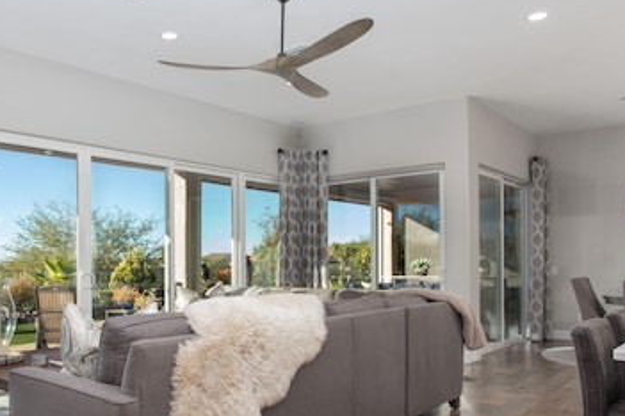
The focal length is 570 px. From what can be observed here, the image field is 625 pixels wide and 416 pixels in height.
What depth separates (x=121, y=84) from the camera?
531 cm

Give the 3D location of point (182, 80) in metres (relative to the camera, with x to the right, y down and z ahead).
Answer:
(-1.26, -1.22, 5.41)

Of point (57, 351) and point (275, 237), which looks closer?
point (57, 351)

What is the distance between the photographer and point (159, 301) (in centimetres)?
570

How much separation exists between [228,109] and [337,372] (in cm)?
425

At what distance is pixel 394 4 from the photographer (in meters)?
4.04

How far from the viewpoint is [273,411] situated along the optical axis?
245 cm

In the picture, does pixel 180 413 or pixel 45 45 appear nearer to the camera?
pixel 180 413

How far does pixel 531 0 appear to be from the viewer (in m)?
4.12

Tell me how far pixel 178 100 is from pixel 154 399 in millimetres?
4464

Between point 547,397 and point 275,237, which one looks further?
point 275,237

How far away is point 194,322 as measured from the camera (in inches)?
87.7

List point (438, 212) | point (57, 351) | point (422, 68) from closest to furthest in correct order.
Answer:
1. point (57, 351)
2. point (422, 68)
3. point (438, 212)

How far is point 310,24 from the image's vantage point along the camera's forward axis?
166 inches

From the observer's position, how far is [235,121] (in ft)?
21.8

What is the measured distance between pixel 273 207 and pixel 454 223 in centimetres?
220

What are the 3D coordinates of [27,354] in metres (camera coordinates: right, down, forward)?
(-1.85, 0.96, 3.41)

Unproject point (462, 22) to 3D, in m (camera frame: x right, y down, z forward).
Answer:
(1.03, -1.32, 4.41)

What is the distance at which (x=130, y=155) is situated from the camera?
5.41 metres

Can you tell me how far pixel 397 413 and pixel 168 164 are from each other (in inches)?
139

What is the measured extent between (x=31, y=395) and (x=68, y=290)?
270 centimetres

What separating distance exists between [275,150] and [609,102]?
3.71 m

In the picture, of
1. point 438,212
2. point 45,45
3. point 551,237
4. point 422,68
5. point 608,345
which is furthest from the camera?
point 551,237
